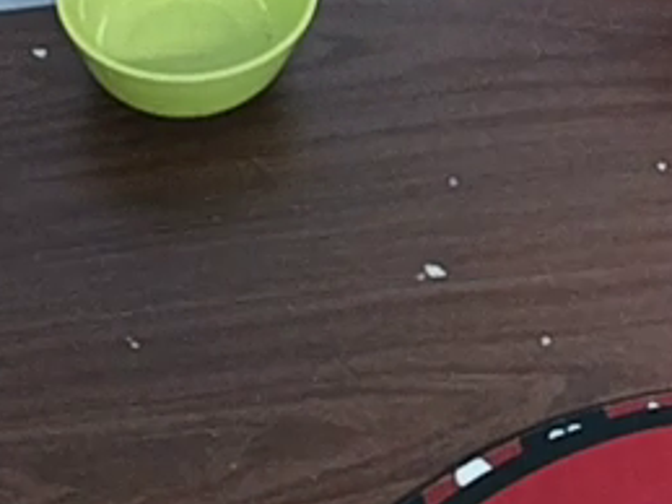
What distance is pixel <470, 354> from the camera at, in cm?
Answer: around 34.8 cm
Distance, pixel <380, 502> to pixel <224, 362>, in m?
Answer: around 0.079 m
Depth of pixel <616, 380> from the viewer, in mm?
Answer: around 349 mm
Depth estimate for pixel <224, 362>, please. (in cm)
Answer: around 33.4 cm
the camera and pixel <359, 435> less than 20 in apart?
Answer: yes
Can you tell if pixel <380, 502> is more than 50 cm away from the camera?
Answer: no
